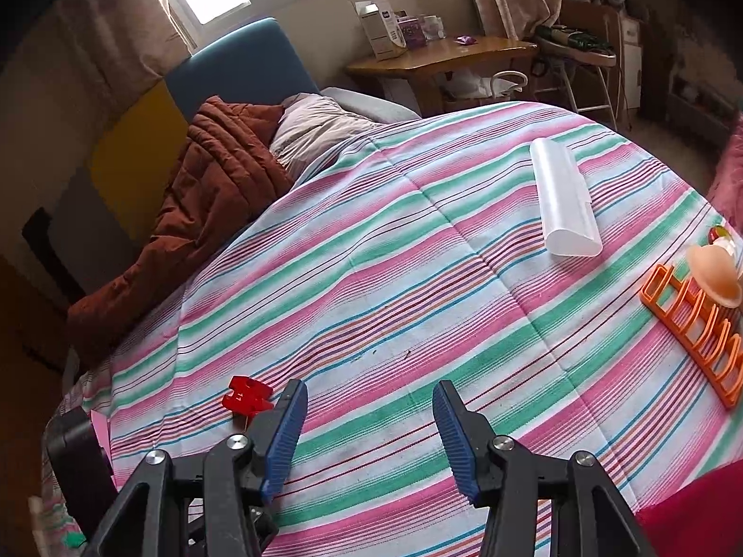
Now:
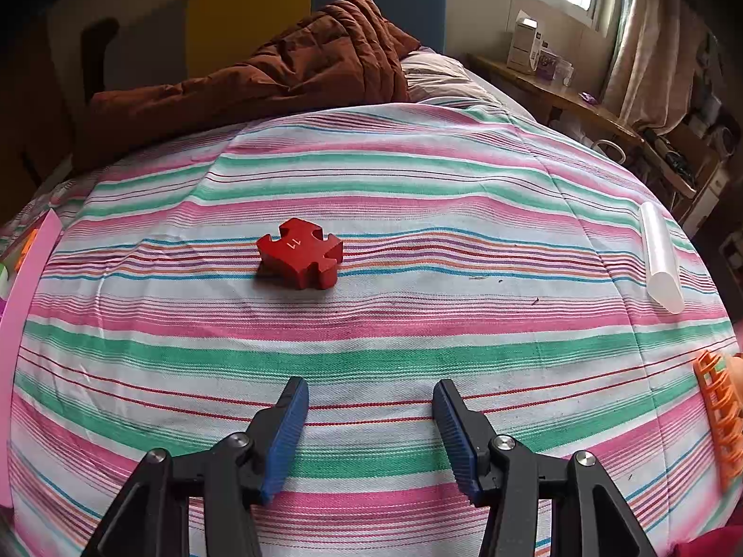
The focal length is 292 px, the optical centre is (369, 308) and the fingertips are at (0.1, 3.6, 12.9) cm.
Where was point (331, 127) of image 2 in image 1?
[237, 263]
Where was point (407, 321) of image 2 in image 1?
[315, 417]
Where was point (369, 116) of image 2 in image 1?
[258, 235]
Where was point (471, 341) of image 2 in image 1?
[357, 414]
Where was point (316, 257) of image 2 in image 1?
[252, 401]
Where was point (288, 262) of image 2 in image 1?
[240, 409]
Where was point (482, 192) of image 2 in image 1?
[349, 270]
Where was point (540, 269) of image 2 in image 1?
[411, 318]
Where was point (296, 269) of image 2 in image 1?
[245, 414]
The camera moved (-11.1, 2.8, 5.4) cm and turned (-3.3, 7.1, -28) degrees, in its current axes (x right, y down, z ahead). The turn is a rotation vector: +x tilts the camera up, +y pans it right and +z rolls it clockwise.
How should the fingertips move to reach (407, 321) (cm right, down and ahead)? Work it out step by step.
Match in image 1: (315, 417)
Lens distortion: small
Corrected for the turn = (315, 417) rotated by (3.3, -7.1, 28) degrees = (237, 355)
Disparity in x = 237 - 407 = -170 px
Pixels from centre = 237 - 369 = -132 px
Depth = (focal length * move right - pixels from centre * move ahead) / disparity = (292 * (-11.1) - (-132) * 5.4) / (-170) = (-3241.2 - (-712.8)) / (-170) = -2528.4 / (-170) = 14.9 cm
Right of the camera = (x - centre x) * depth / focal length = (407 - 369) * 14.9 / 292 = 1.9 cm
Down from the camera = (y - centre y) * depth / focal length = (321 - 308) * 14.9 / 292 = 0.7 cm
Offset = (right, down, depth) - fingertips = (1.9, 0.7, 14.9) - (0.1, 3.6, 12.9) = (1.8, -2.9, 2.0) cm
Between the fingers? no
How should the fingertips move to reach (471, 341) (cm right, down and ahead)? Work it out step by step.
Match in image 1: (357, 414)
Lens distortion: small
Corrected for the turn = (357, 414) rotated by (3.3, -7.1, 28) degrees = (277, 371)
Disparity in x = 277 - 471 = -194 px
Pixels from centre = 277 - 369 = -92 px
Depth = (focal length * move right - pixels from centre * move ahead) / disparity = (292 * (-11.1) - (-92) * 5.4) / (-194) = (-3241.2 - (-496.8)) / (-194) = -2744.4 / (-194) = 14.1 cm
Right of the camera ≈ 5.2 cm
Down from the camera ≈ 1.7 cm
Offset = (right, down, depth) - fingertips = (5.2, 1.7, 14.1) - (0.1, 3.6, 12.9) = (5.1, -1.9, 1.2) cm
Between the fingers? no
